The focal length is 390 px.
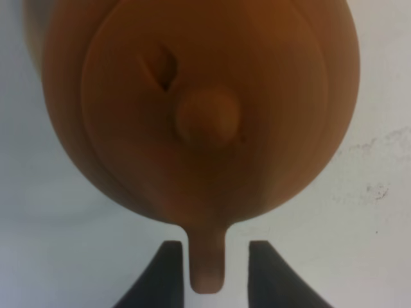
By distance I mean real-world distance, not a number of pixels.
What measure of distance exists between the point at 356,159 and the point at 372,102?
0.03 m

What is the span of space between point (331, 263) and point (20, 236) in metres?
0.16

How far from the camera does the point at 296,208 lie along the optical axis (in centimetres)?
19.5

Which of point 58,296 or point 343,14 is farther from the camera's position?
point 58,296

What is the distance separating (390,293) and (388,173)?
0.09 meters

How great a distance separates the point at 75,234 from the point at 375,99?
0.497 ft

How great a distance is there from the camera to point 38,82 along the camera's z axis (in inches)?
6.02

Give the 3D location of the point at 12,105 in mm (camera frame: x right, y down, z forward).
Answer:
(-76, -18, 157)

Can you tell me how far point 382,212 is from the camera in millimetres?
201

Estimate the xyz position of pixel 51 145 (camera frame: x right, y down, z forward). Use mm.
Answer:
(-65, -3, 167)

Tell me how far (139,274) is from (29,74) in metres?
0.12

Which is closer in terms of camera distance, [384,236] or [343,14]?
[343,14]

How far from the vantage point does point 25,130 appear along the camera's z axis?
16.3 centimetres

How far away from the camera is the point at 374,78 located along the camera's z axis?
0.16 metres

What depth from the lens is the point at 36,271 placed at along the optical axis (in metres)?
0.20

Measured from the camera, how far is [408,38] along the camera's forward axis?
156mm

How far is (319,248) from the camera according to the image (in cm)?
21.0

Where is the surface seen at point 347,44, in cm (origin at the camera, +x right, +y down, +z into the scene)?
(5.6, -4.2, 15.4)

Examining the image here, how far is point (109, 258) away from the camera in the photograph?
202mm

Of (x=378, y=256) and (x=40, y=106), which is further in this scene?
(x=378, y=256)

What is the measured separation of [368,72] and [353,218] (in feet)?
0.26
